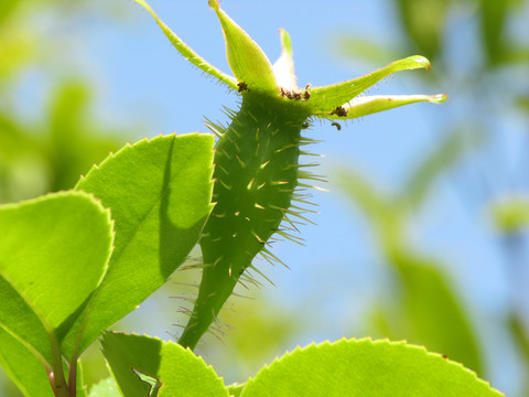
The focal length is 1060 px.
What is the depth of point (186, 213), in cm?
9.4
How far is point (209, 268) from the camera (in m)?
0.10
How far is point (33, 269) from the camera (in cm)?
8.4
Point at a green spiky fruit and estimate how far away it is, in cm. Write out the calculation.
Location: (246, 199)
Edge pixels: (193, 344), (279, 102)
Span in pixels = √((279 − 193)² + (344 − 102)²) = 257 px
Actual span ≈ 2.5 cm
Depth = focal length × actual span ÷ span in pixels = 1060 × 2.5 ÷ 257 = 10.3 cm
